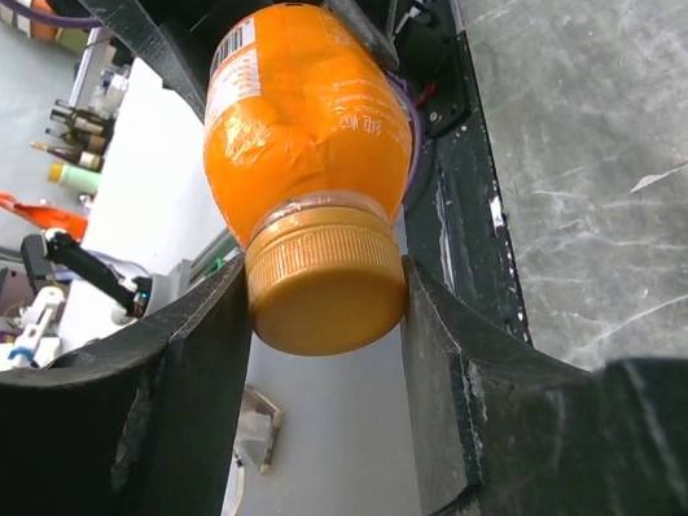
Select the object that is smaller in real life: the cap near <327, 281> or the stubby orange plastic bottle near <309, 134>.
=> the cap
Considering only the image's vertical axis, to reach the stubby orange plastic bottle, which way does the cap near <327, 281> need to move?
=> up
